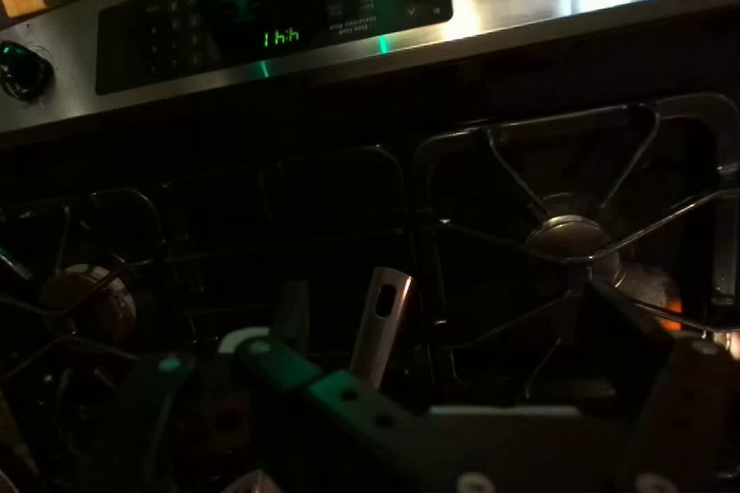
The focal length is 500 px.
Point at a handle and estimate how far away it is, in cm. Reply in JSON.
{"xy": [390, 281], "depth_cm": 31.7}
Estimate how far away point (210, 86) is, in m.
0.410
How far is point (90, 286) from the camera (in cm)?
45.6
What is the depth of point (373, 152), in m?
0.383
